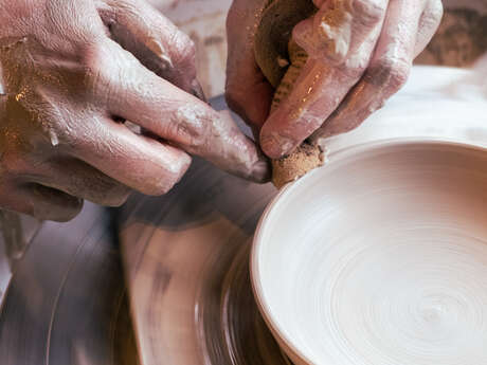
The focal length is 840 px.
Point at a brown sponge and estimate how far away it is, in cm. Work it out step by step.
Position in the image: (296, 164)
Opposite edges: (272, 179), (320, 149)
Span in the image = √((320 − 272)² + (179 − 149)²) = 57 px
Actual span ≈ 2.6 cm
Depth = focal length × actual span / span in the image = 840 × 2.6 / 57 = 38.3 cm
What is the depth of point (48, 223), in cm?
42.7
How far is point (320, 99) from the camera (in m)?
0.365
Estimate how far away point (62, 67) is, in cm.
35.8
